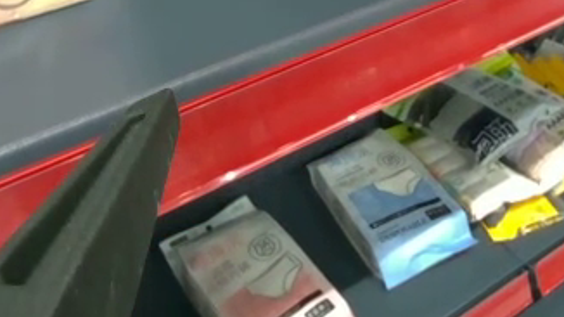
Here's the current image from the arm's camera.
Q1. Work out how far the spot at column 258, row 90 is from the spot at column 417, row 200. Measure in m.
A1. 0.443 m.

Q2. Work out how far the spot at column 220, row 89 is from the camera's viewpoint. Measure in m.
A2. 0.256 m.

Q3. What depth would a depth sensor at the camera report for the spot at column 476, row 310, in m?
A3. 0.615 m.

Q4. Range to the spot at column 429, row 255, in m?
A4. 0.632 m.

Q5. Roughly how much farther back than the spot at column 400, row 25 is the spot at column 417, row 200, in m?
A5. 0.382 m.

